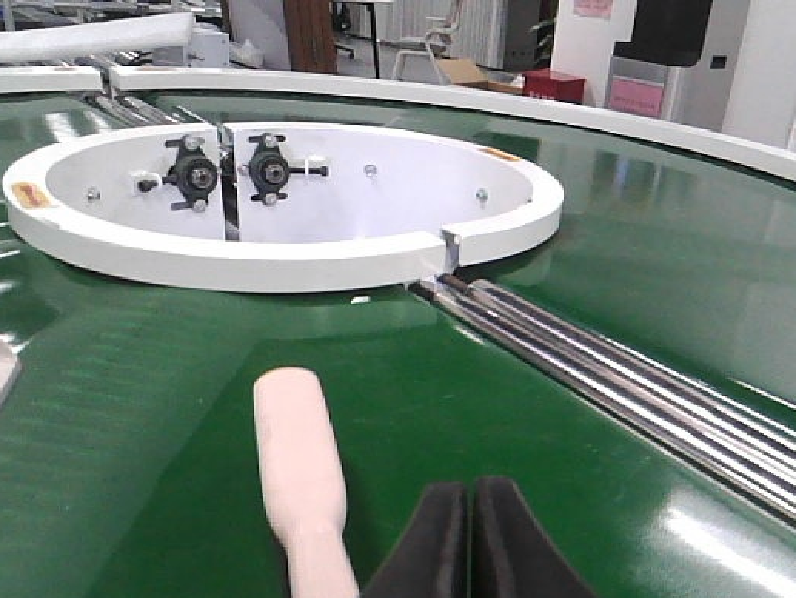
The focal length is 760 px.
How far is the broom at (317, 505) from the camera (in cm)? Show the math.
Actual size ≈ 3.5 cm
Opposite edges: (267, 516), (346, 500)
Size in the image = √((346 - 267)² + (516 - 500)²) = 81 px
Depth = focal length · actual size / size in the image = 760 · 3.5 / 81 = 32.8 cm
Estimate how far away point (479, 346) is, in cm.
62.5
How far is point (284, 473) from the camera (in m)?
0.360
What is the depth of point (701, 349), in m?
0.657
